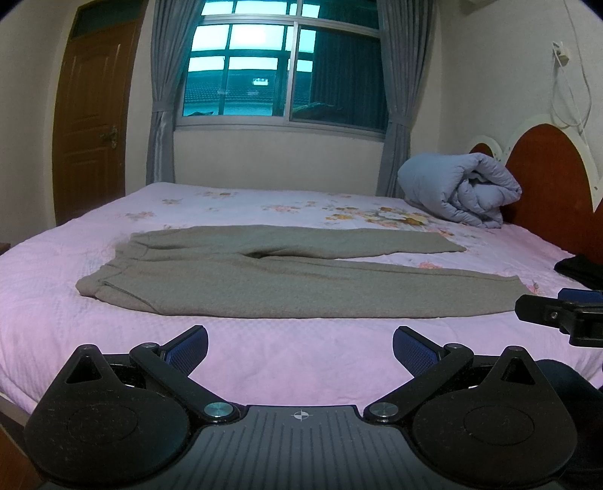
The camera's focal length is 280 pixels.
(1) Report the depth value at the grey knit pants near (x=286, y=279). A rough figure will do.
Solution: Approx. 478 millimeters
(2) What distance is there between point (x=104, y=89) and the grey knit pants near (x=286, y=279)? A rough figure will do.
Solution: Approx. 2360 millimeters
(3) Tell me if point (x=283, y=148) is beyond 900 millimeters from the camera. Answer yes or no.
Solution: Yes
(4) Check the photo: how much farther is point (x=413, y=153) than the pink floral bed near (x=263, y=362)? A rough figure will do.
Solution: Approx. 1745 millimeters
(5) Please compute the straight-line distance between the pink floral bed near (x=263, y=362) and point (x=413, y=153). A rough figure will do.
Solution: Approx. 2205 millimeters
